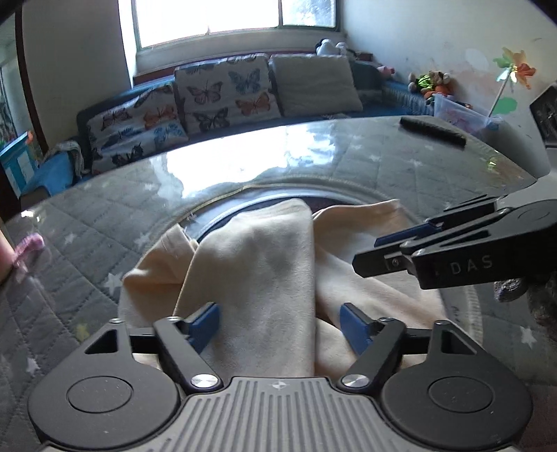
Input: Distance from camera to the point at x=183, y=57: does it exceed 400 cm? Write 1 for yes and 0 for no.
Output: 0
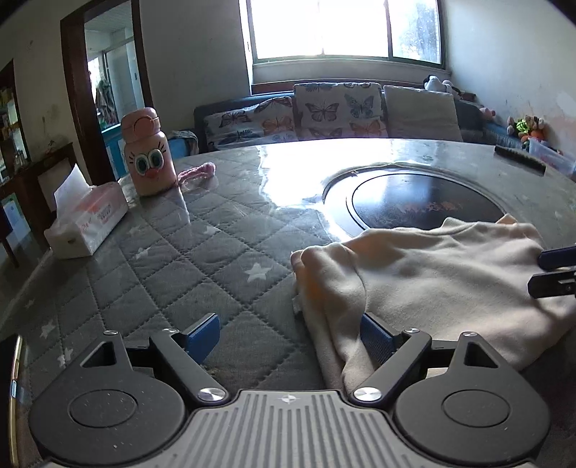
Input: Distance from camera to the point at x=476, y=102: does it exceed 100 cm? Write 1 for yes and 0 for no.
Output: 1
